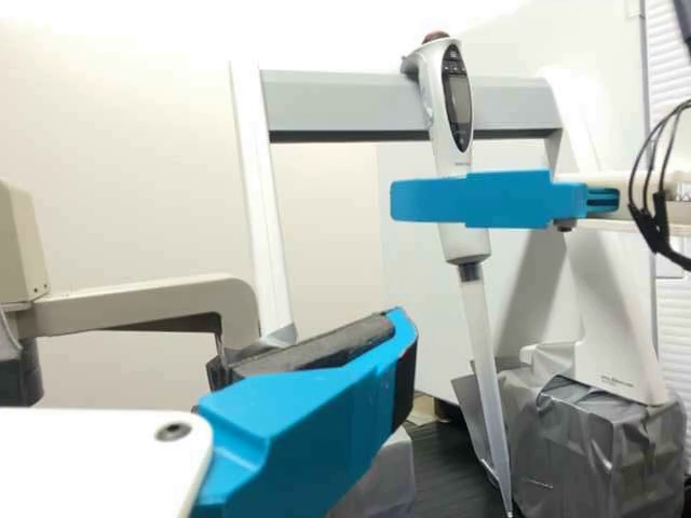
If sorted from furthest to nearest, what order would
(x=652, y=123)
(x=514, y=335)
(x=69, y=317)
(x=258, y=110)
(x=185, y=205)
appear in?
(x=185, y=205)
(x=514, y=335)
(x=652, y=123)
(x=258, y=110)
(x=69, y=317)

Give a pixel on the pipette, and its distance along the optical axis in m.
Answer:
(454, 103), 0.334 m

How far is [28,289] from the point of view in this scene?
0.244m

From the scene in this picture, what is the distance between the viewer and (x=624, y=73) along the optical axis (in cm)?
39.7

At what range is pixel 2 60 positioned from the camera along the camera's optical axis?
2.309 feet

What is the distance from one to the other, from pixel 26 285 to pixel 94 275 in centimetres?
55.1

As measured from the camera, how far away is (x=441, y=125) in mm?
334

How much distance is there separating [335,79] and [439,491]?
1.283 feet

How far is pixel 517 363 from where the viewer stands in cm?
47.7

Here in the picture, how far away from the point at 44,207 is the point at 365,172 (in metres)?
0.530

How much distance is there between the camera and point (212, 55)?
0.791 meters

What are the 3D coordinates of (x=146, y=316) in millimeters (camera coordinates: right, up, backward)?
(-111, -32, -266)

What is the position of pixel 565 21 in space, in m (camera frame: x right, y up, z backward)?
(0.199, 0.217, -0.432)

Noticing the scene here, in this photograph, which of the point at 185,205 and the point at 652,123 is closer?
the point at 652,123

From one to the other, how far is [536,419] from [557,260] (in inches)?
5.96

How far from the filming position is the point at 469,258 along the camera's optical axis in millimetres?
316

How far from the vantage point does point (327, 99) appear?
0.346m

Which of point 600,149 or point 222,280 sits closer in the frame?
point 222,280
